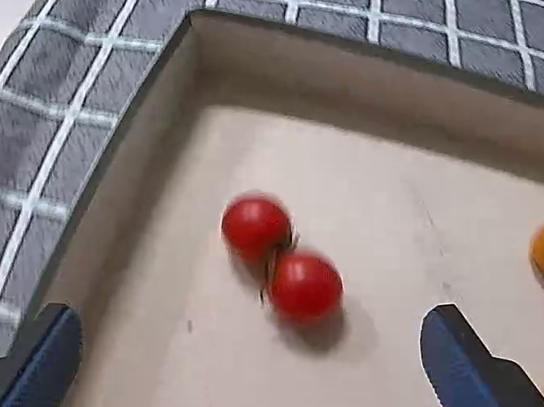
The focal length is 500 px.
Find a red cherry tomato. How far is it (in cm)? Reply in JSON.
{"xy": [256, 223], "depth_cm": 15.1}
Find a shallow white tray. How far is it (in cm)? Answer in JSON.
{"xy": [421, 175], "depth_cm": 17.8}
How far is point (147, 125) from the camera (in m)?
0.168
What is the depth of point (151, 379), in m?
0.144
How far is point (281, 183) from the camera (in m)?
0.178
